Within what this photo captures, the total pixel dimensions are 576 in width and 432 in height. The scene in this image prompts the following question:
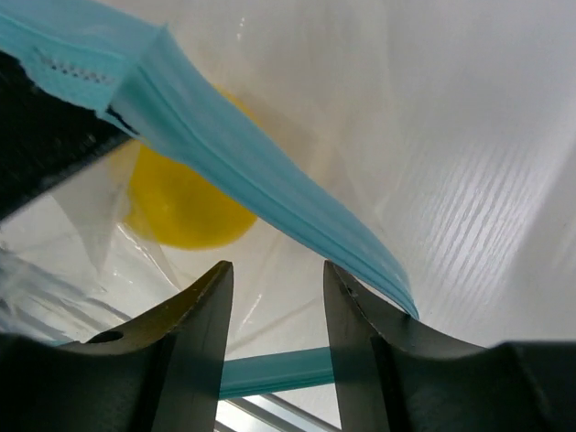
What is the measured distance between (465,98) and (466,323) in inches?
4.92

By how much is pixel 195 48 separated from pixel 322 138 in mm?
95

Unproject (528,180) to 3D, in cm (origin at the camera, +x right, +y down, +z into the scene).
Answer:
(12.4, -1.8, 18.3)

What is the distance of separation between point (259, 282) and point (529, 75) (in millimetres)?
188

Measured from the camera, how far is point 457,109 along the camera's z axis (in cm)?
18.5

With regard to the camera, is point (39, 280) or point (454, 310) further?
point (39, 280)

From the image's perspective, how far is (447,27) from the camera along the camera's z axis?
179 millimetres

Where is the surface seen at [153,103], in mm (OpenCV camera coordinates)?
(-29, -25, 78)

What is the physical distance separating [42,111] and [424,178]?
178mm

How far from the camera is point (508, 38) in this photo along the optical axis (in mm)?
173

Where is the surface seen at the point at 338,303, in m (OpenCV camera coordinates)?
(0.016, 0.029, 0.117)

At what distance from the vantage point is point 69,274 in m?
0.278

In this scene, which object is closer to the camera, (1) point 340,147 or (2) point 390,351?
(2) point 390,351

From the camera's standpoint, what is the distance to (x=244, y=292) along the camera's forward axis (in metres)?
0.241

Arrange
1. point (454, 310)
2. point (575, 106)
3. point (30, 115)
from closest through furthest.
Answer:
point (30, 115)
point (575, 106)
point (454, 310)

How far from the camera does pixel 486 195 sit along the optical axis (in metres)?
0.189

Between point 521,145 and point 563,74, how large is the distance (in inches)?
1.43

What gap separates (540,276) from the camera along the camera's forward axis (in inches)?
7.48

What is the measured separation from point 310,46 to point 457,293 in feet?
0.530

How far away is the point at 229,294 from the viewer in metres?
0.138

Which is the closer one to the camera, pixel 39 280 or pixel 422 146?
pixel 422 146

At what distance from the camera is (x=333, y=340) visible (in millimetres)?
125

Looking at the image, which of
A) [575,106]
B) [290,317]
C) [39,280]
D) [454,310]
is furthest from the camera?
[39,280]
